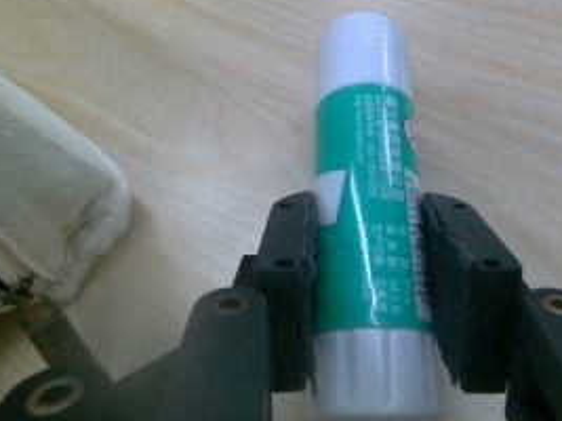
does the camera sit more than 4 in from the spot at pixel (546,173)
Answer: yep
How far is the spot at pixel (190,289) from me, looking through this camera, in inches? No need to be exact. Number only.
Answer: 6
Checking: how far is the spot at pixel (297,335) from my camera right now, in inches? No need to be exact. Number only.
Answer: 3
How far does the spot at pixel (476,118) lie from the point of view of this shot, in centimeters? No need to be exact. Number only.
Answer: 15
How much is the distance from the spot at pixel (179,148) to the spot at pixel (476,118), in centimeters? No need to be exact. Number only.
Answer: 10
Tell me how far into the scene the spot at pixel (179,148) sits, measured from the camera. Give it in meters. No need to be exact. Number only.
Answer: 0.16
